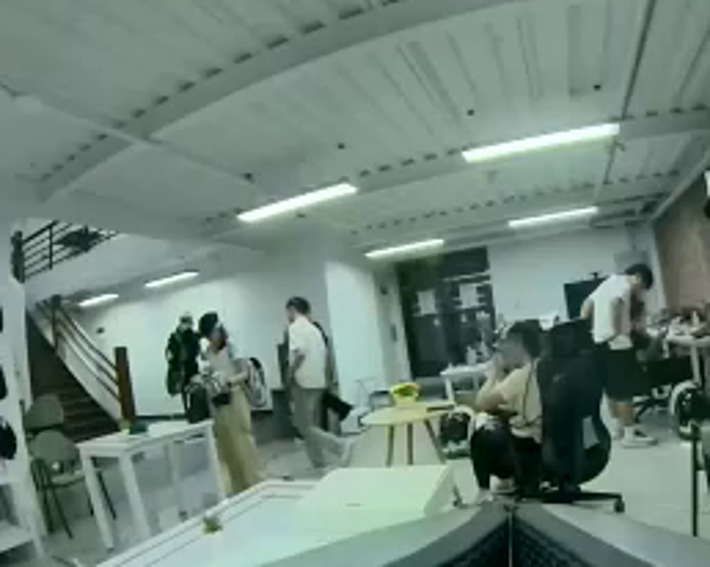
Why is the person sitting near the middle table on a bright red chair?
The chair that person is sitting on is black, not red.
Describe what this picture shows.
It shows an indoor workspace with several people standing and one sitting, along with tables, chairs, a staircase on the left and bright lights on the ceiling.
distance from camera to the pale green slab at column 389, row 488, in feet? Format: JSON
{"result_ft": 3.0}
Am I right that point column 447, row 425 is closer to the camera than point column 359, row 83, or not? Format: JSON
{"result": false}
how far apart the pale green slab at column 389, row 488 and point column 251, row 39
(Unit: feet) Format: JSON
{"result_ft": 7.8}
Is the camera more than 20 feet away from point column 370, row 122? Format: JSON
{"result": false}
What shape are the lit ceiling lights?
They are long, thin rectangles.
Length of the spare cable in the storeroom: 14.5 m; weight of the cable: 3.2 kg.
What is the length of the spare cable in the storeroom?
14.5 m
